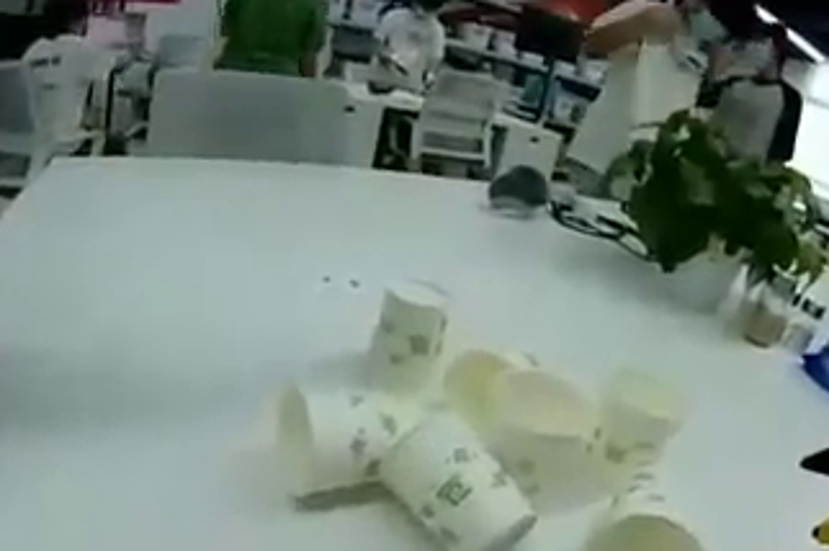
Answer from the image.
Suppose the lens faces north horizontally: is the green plant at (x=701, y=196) more to the west or east of the image centre? East.
If you were aiming the camera, would you swing it left or right to put the green plant dead centre? Right.
